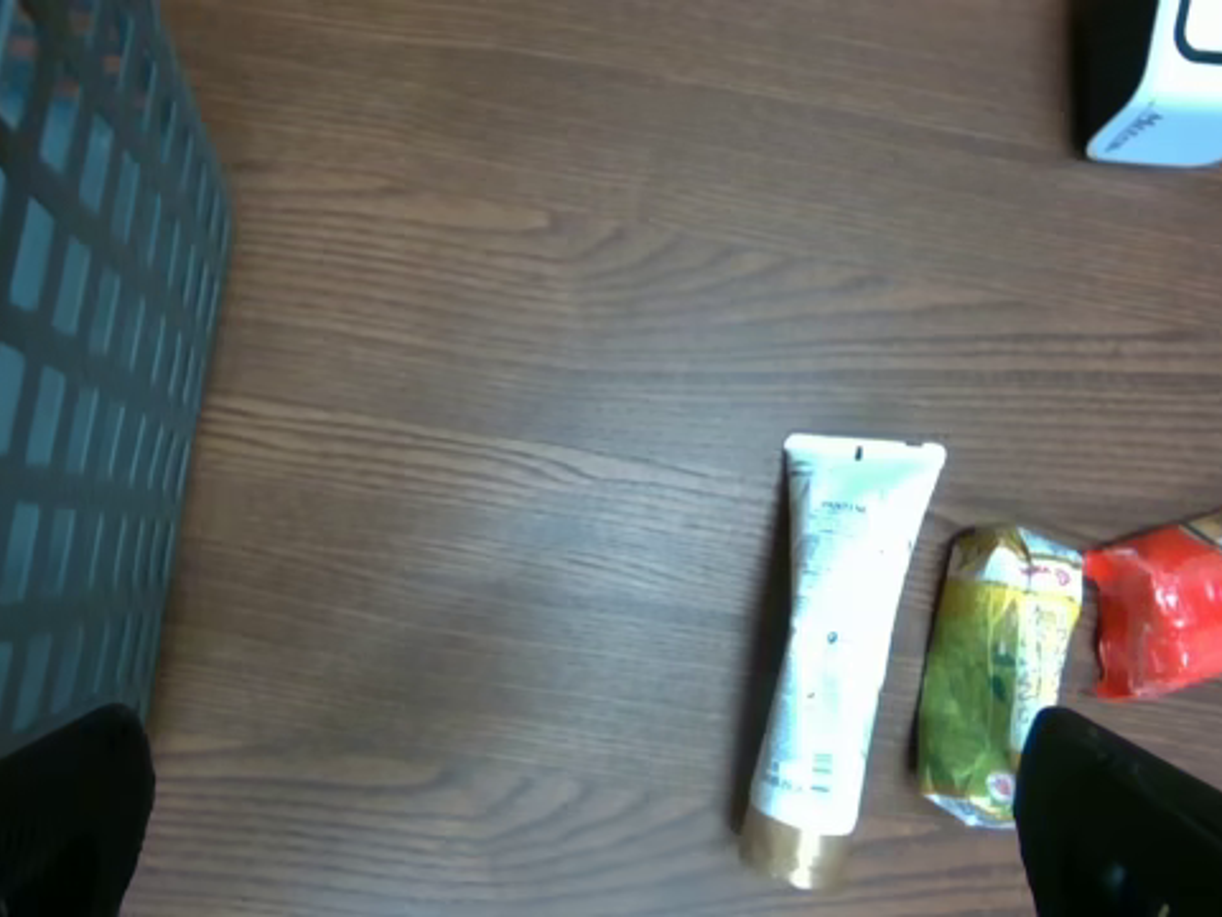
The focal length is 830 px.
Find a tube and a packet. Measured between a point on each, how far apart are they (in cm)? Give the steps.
Tube: at (859, 480), depth ≈ 39.7 cm
Packet: at (1011, 589), depth ≈ 38.7 cm
Offset in the image plane ≈ 8.6 cm
Depth offset = 39.7 - 38.7 = 1.0 cm
Distance = √(offset in the image plane² + depth offset²) = √(8.6² + 1.0²) = 8.7 cm
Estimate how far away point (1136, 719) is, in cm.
43.3
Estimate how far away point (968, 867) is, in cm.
41.4
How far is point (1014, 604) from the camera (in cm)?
38.4
